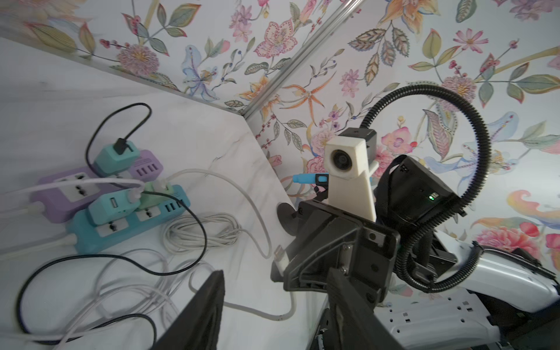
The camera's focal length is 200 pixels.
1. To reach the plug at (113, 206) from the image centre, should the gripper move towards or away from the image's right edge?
away from
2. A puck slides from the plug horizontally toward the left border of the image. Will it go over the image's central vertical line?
no
